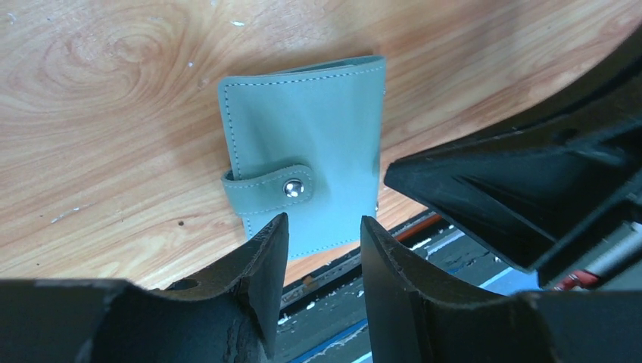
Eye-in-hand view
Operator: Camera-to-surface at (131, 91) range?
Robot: about 12.6 cm
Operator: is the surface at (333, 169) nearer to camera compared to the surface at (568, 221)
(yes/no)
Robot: no
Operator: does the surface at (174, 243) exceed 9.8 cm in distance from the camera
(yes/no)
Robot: yes
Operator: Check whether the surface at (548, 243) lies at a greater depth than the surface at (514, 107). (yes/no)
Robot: no
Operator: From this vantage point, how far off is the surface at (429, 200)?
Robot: about 16.4 cm
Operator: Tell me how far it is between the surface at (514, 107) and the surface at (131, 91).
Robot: about 22.3 cm
